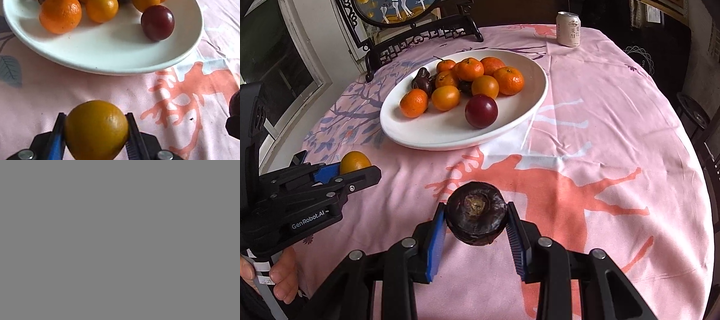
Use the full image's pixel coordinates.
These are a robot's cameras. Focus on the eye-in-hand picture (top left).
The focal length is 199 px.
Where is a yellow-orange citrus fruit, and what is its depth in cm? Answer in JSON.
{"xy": [96, 133], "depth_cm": 9.3}
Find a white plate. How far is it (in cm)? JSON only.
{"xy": [111, 59], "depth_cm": 20.0}
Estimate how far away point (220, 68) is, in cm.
21.3
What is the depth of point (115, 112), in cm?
10.3
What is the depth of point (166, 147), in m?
0.16
